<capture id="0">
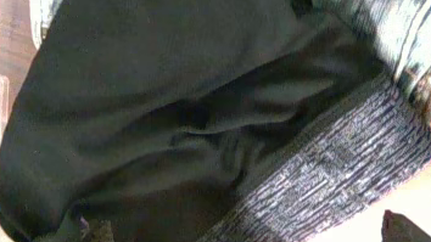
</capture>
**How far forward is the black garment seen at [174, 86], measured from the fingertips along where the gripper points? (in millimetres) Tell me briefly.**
The black garment seen at [174, 86]: 122 millimeters.

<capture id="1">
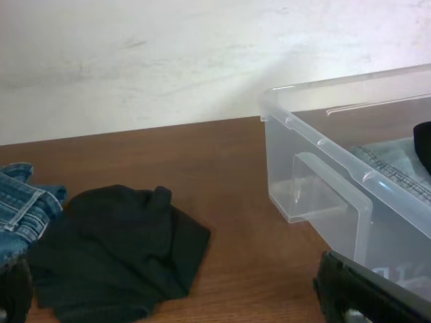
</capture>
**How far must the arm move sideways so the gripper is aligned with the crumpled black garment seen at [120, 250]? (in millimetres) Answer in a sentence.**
It comes to 55 millimeters left.

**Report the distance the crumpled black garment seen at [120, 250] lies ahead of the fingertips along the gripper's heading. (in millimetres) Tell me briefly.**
156 millimeters from the fingertips.

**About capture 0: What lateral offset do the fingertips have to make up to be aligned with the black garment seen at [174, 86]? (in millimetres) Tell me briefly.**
About 31 millimeters left, I think.

